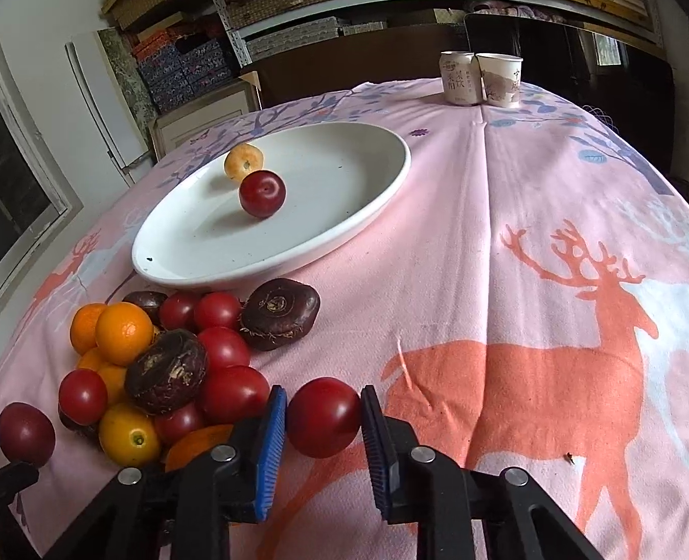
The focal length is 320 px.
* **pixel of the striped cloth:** Not in frame.
* **sensor-to-red plum at pixel [323, 417] distance:** 105 millimeters.
